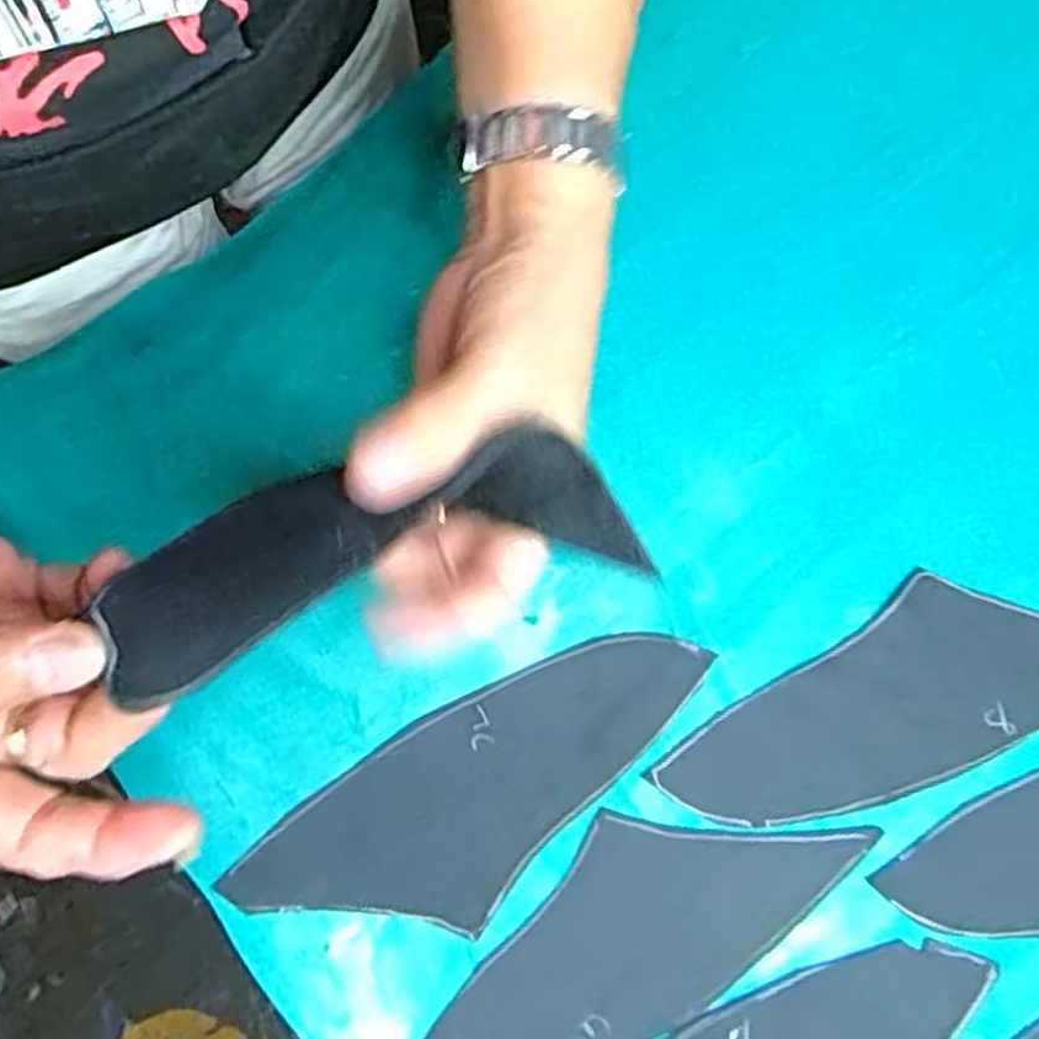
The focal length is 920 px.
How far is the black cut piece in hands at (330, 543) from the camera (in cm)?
25.6
